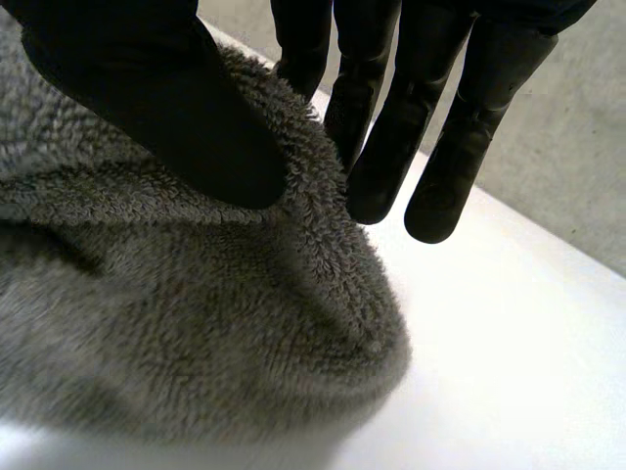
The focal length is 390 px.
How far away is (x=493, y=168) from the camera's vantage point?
22.60 inches

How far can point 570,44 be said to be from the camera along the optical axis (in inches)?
19.34

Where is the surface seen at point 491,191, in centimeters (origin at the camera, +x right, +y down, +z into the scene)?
(27.7, -6.1, 58.4)

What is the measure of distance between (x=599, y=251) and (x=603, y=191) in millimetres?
85

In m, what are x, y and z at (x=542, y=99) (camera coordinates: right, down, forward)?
(0.318, -0.181, 0.521)

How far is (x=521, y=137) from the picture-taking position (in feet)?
1.79

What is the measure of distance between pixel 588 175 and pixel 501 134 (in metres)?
0.13

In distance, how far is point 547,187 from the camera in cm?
54.6

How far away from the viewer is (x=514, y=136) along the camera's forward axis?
1.804ft

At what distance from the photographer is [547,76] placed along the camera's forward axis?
512 mm

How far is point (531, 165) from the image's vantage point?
54.9cm

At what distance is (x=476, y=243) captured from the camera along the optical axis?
1.452 ft

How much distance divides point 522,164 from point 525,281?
219 millimetres

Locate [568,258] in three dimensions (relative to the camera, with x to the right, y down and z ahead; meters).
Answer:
(0.339, 0.034, 0.499)

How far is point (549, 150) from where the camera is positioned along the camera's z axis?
533mm
